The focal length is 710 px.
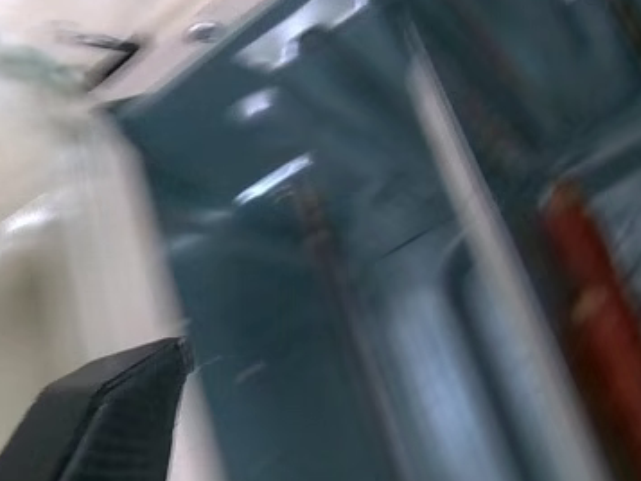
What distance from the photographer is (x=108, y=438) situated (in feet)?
0.229

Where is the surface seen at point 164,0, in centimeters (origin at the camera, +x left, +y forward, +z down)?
(3.9, 18.5, -5.9)

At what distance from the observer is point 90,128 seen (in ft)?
0.658

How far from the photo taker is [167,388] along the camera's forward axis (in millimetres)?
88

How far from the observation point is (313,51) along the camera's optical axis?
205 millimetres

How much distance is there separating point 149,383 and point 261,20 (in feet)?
0.432

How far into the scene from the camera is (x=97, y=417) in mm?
69

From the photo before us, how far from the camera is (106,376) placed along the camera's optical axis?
0.256 ft

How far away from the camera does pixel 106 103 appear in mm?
198

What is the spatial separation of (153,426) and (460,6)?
0.546 ft

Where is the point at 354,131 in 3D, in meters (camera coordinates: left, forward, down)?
(-0.012, 0.242, -0.036)

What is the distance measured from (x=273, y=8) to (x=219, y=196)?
0.238ft

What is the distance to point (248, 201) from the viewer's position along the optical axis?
0.830 ft

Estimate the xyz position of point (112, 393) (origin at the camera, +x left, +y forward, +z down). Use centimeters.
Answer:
(2.1, 7.3, 1.6)

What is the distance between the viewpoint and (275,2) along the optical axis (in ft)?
0.619
